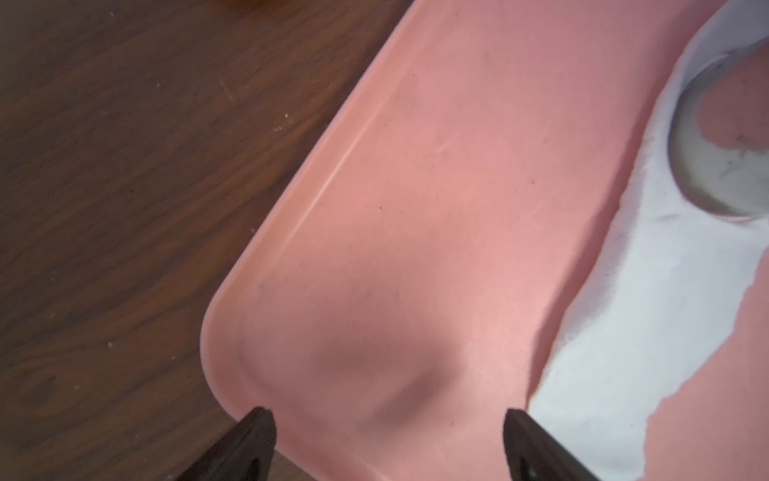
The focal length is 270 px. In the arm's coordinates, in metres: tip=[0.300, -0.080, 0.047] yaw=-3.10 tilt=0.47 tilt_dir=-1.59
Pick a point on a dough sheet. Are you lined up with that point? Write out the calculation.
Dough sheet: at (624, 333)
Spot straight below the gripper: (383, 363)
Gap right in the image ≈ 0.110 m
Gap up in the image ≈ 0.012 m
Image right, in the arm's axes = (cos(yaw), sin(yaw)) = (cos(-3.10), sin(-3.10)) = (-0.999, -0.042)
Image up, in the arm's axes = (-sin(yaw), cos(yaw)) = (0.042, -0.999)
Move = gap right · image right + gap up · image up = 0.110 · (-0.999, -0.042) + 0.012 · (0.042, -0.999) = (-0.109, -0.017) m
Goal = tip + move = (0.300, -0.080) + (-0.109, -0.017) = (0.191, -0.097) m
Length of the move = √((-0.109)² + (-0.017)²) = 0.110 m
Lined up (within 0.02 m)? 0.110 ≥ 0.02, so no
